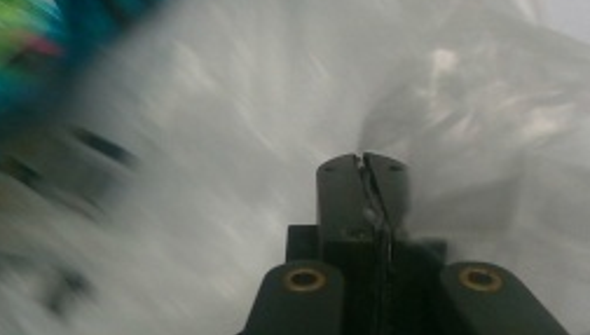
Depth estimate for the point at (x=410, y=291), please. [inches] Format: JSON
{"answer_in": 3.0}

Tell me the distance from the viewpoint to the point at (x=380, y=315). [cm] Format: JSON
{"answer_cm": 7.8}

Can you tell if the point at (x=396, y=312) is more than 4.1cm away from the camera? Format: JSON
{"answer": true}

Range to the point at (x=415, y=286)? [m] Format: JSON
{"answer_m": 0.077}

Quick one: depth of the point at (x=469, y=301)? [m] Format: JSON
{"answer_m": 0.065}

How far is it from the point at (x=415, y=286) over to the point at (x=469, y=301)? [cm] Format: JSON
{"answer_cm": 1.3}

